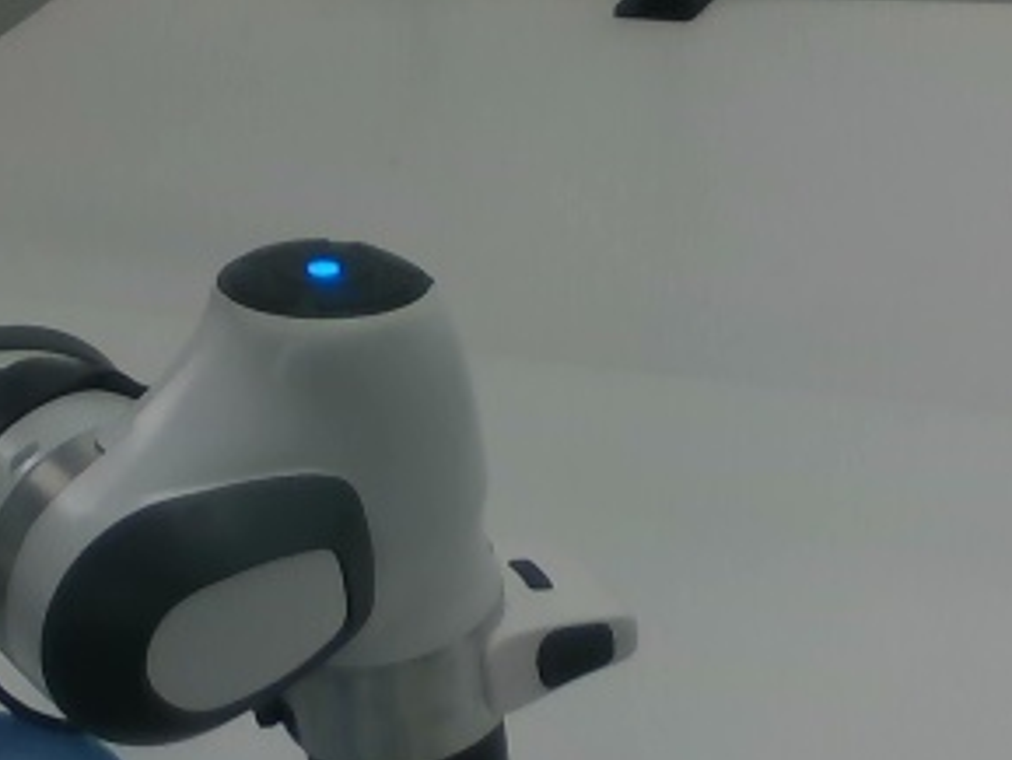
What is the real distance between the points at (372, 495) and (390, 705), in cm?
8.5
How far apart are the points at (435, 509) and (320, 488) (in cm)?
4.8
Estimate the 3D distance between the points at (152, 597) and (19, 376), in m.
0.116
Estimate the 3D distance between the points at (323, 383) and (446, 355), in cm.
4.6
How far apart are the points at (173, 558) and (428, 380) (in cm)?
10.3
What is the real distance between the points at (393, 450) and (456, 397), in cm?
3.0
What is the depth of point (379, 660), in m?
0.713
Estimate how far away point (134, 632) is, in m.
0.632
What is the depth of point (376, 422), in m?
0.666
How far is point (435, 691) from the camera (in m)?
0.722
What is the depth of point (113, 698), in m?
0.644
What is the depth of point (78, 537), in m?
0.634
